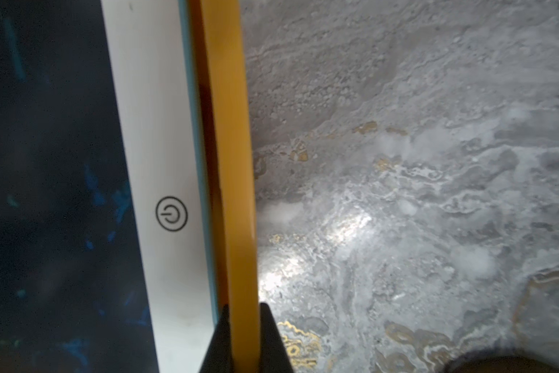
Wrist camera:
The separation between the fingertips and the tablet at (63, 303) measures 10.1 cm.
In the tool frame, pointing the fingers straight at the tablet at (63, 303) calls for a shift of 9.6 cm to the left and 2.1 cm down.
